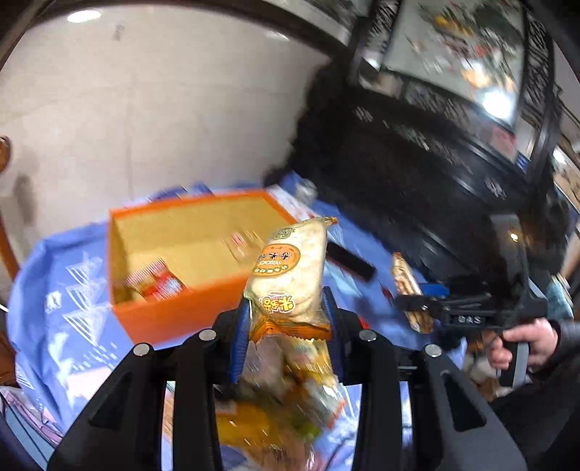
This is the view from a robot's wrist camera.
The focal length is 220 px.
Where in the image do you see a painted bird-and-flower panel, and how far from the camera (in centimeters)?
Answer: not in frame
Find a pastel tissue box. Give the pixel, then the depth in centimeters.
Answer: no pastel tissue box visible
